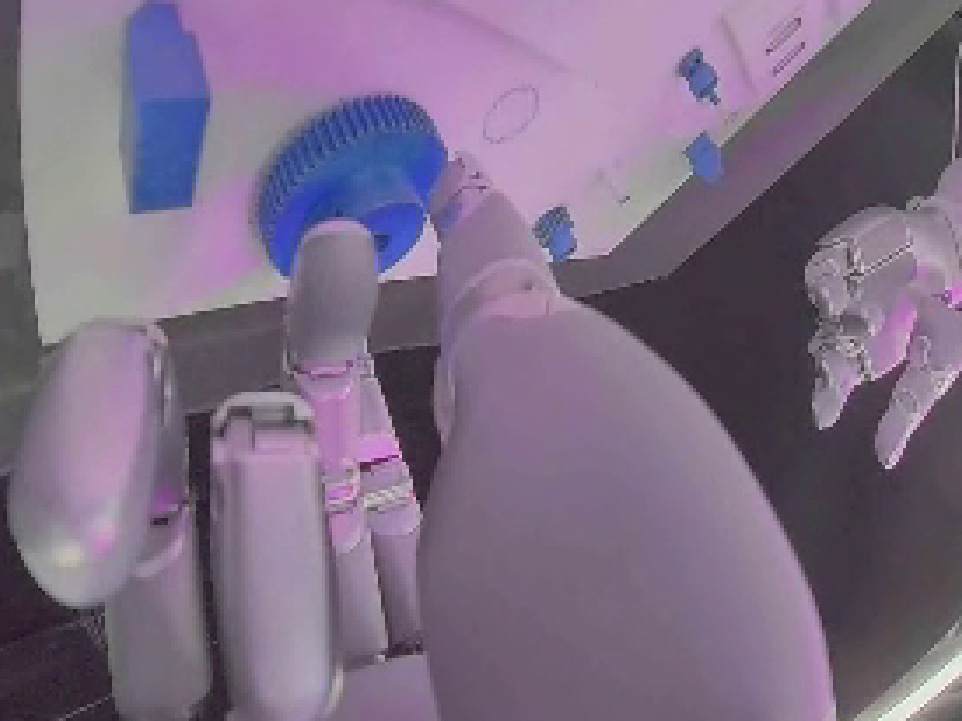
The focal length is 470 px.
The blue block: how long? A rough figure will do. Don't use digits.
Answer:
Thirty millimetres
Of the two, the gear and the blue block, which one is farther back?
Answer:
The gear
